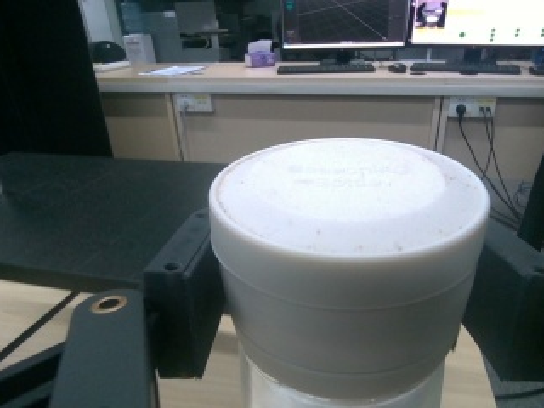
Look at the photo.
<question>Find the depth of the spot at pixel (x=250, y=72). Round it. Tell me briefly.</question>
<answer>Around 179 cm.</answer>
<question>Say how far the spot at pixel (x=182, y=92) is from the spot at pixel (x=250, y=72). Round it. Tell me briefly.</question>
<answer>My estimate is 34 cm.</answer>
<question>what's the real distance the spot at pixel (x=395, y=192) to the spot at pixel (x=198, y=116)
Round it. Tell me briefly.</question>
<answer>My estimate is 180 cm.</answer>
<question>What depth does the camera see the spot at pixel (x=395, y=192) at? Round it. Tell me briefly.</question>
<answer>About 7 cm.</answer>
<question>Depth check: which is nearer the camera, the spot at pixel (x=354, y=199) or the spot at pixel (x=488, y=39)? Tell me briefly.</question>
<answer>I'd say the spot at pixel (x=354, y=199).</answer>
<question>How much distance separates the camera from the spot at pixel (x=301, y=63)? Round it. Tell me briefly.</question>
<answer>About 189 cm.</answer>
<question>How far apart, point to point, are the spot at pixel (x=488, y=39) and the spot at pixel (x=301, y=63)? Round it. Tell me briefly.</question>
<answer>Roughly 88 cm.</answer>
